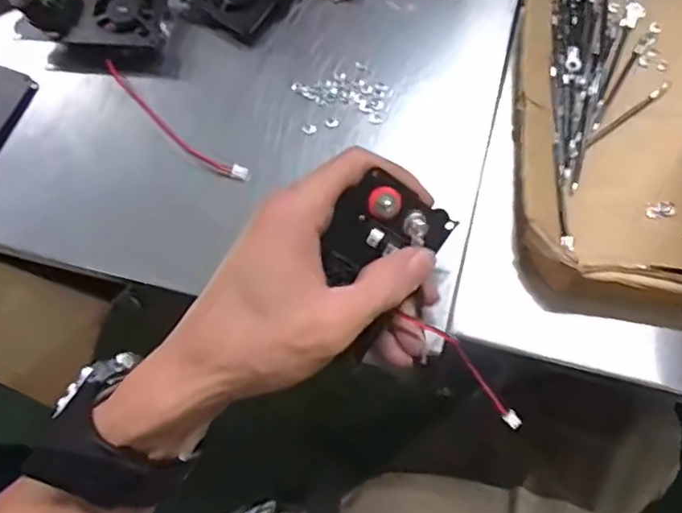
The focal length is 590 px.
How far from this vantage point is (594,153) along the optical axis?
328 mm

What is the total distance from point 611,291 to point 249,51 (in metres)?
0.261

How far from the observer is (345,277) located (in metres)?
0.281

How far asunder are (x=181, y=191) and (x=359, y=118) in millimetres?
345

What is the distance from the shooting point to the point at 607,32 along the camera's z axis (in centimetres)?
34.5

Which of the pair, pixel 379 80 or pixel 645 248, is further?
pixel 379 80

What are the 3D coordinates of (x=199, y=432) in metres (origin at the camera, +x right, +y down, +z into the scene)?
(-0.067, 0.083, 0.298)

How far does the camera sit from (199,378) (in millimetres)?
263

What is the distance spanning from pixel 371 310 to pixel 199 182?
43.9cm

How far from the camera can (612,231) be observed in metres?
0.321

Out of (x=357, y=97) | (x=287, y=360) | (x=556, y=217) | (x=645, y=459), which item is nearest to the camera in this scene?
(x=287, y=360)

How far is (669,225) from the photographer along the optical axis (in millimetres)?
315

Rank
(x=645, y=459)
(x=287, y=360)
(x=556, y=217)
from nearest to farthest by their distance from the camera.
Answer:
(x=287, y=360)
(x=556, y=217)
(x=645, y=459)

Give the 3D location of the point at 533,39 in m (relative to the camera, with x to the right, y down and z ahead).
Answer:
(0.113, -0.127, 0.326)

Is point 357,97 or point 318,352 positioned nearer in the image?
point 318,352

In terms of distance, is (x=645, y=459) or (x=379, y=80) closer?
(x=379, y=80)

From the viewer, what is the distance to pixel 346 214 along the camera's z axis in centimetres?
29.1

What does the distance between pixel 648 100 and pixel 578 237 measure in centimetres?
9.8

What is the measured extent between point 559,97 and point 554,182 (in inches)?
2.23

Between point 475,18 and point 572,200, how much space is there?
0.470 feet

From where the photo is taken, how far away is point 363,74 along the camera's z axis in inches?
14.13

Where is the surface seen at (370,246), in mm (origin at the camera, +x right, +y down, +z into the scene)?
(15, -6, 282)

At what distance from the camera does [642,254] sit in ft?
1.041
